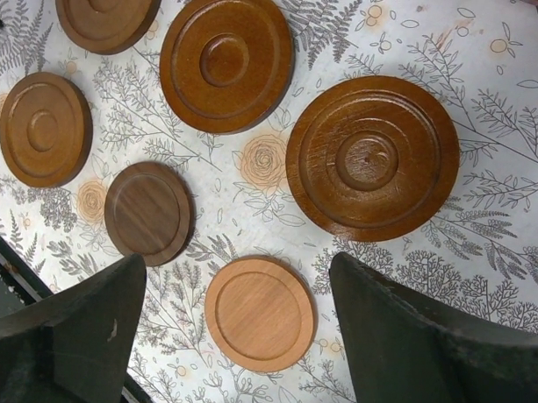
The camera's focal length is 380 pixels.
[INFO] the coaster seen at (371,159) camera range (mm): 253
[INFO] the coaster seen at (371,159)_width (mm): 108
